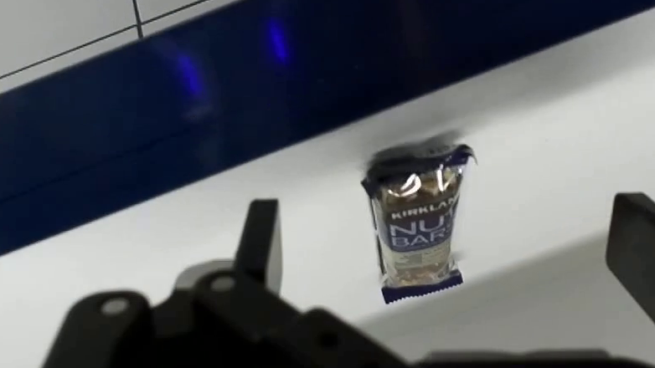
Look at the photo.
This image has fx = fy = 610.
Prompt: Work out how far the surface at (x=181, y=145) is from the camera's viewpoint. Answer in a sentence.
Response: The estimated depth of the surface at (x=181, y=145) from the camera is 21.8 centimetres.

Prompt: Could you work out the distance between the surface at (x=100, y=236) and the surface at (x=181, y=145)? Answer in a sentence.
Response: As the crow flies, the surface at (x=100, y=236) to the surface at (x=181, y=145) is 4.4 centimetres.

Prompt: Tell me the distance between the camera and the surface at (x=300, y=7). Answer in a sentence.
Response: The surface at (x=300, y=7) has a depth from the camera of 23.4 centimetres.

